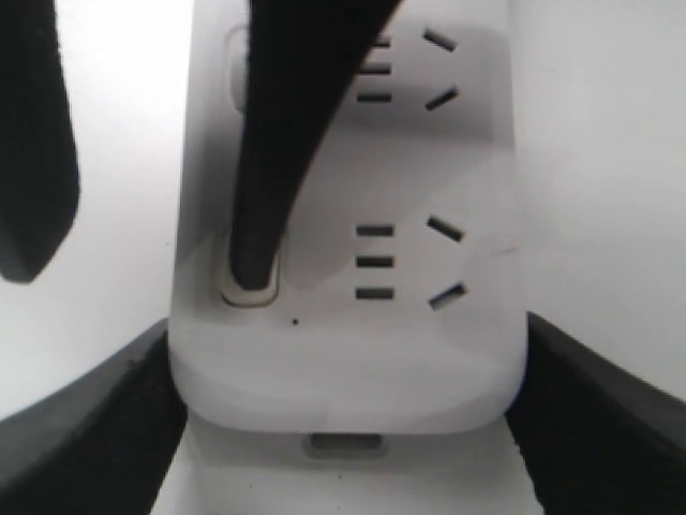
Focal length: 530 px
Give the pixel coordinates of the end switch. Don't guess: give NOT_FOUND if it isn't shown.
(251, 292)
Could you estimate how far pixel (180, 295) is from the camera?
10.5 centimeters
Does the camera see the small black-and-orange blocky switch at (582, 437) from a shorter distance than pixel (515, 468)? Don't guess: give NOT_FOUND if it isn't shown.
NOT_FOUND
What depth would a depth sensor at the camera report for pixel (359, 437)?
12.7 centimeters
